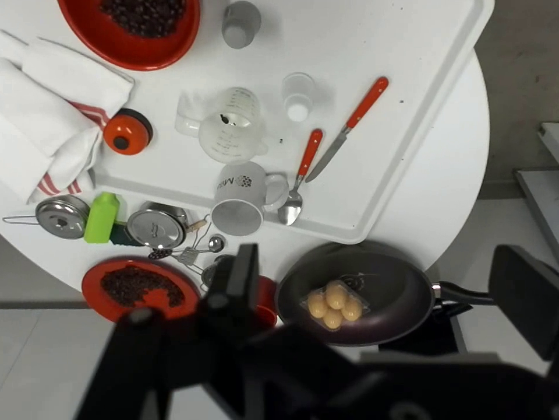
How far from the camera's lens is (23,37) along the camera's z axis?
22.89 inches

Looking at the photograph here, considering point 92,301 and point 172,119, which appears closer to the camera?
point 172,119

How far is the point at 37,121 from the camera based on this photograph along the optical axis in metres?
0.611

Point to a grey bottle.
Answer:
[241, 25]

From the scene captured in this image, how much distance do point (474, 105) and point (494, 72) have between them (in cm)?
91.7

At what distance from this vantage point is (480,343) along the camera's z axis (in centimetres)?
109.4

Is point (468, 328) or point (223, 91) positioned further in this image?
point (468, 328)

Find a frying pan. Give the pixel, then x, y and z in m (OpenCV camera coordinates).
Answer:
(396, 291), at (0.248, 0.174, 0.899)

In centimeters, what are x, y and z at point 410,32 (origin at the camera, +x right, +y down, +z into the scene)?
(16.9, -22.8, 54.6)

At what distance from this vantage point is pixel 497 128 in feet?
4.981

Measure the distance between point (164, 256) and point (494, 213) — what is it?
124.2cm

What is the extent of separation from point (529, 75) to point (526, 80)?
1.7 cm

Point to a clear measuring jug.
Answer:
[230,131]

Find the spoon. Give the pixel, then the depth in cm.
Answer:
[310,156], 67.3 cm

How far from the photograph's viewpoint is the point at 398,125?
0.636m

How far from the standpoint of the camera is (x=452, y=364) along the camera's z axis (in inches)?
3.74

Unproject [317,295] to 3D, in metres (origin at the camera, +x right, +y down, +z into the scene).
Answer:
(0.080, 0.178, 0.888)

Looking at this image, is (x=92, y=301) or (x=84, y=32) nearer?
(x=84, y=32)

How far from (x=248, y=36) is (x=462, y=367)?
483 mm

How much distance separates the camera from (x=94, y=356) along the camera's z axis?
1214 mm

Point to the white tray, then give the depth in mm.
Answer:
[420,117], 618 mm

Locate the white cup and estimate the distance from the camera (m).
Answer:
(240,200), 0.653 m

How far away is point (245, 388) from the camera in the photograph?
0.100 metres
